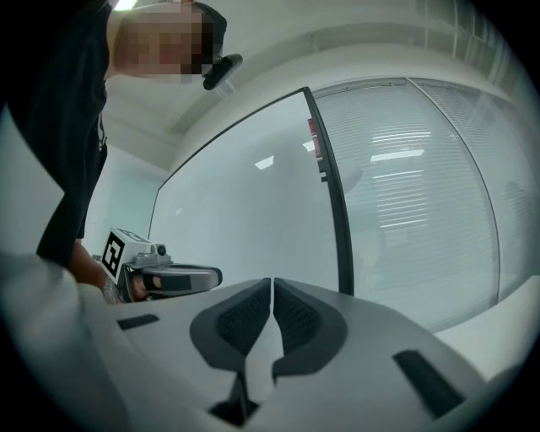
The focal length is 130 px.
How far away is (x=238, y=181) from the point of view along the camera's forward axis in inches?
12.68

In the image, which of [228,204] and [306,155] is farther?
[228,204]

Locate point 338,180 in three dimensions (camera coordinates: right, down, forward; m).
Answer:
(0.108, -0.058, 0.188)

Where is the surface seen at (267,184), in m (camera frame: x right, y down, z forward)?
(-0.010, -0.068, 0.269)

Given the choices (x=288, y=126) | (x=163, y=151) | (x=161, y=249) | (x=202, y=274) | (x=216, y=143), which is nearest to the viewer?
(x=202, y=274)

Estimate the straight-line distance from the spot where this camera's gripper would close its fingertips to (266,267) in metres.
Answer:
0.127

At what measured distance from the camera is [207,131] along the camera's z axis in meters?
1.454

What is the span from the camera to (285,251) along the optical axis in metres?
0.214

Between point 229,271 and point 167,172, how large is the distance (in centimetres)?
250.6

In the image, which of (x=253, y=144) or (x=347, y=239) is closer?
(x=347, y=239)

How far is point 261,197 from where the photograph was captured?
0.269m

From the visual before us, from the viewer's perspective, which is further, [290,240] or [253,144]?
[253,144]

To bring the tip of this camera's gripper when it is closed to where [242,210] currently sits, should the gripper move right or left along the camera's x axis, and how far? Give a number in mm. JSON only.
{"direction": "left", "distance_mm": 61}

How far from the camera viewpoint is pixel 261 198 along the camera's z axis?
26.7 cm

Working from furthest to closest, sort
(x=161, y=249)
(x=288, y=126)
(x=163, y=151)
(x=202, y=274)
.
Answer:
(x=163, y=151) → (x=288, y=126) → (x=161, y=249) → (x=202, y=274)

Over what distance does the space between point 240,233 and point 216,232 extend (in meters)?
0.092

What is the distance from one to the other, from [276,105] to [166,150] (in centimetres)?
276.1

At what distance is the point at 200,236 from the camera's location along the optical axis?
0.361 metres

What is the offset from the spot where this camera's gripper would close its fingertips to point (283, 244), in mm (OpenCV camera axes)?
(28, -4, 112)

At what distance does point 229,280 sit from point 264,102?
4.721ft

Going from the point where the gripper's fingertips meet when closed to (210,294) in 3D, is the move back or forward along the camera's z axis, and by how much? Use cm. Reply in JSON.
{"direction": "back", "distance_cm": 3.6}

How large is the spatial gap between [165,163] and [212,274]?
2806 millimetres

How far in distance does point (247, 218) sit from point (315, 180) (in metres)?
0.160

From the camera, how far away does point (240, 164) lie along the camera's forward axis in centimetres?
33.7

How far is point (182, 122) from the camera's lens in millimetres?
1840

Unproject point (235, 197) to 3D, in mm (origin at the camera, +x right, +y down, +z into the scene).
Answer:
(-91, -46, 312)

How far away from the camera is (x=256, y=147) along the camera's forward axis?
0.318 m
